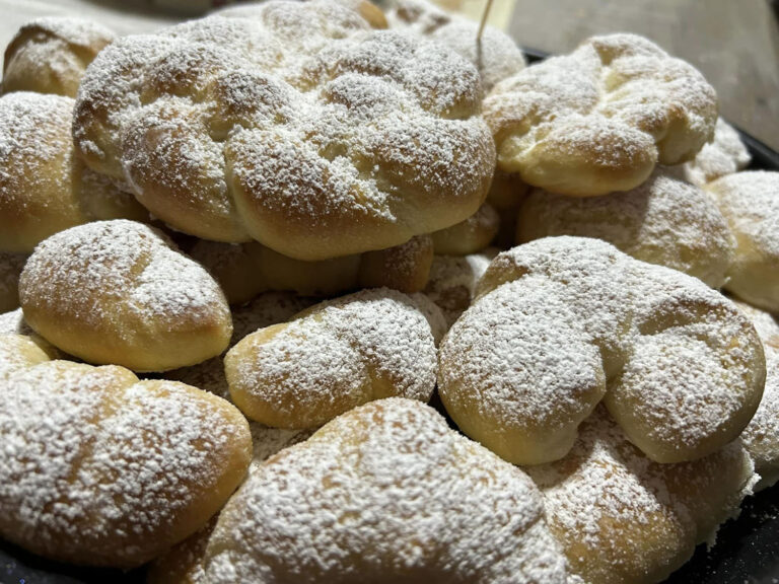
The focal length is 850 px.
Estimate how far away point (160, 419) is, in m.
0.215
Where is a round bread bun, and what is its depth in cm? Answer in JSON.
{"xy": [384, 508], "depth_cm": 20.4}
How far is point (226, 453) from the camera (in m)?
0.218
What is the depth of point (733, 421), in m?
0.235
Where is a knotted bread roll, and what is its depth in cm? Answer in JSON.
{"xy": [596, 356], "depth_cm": 24.2}
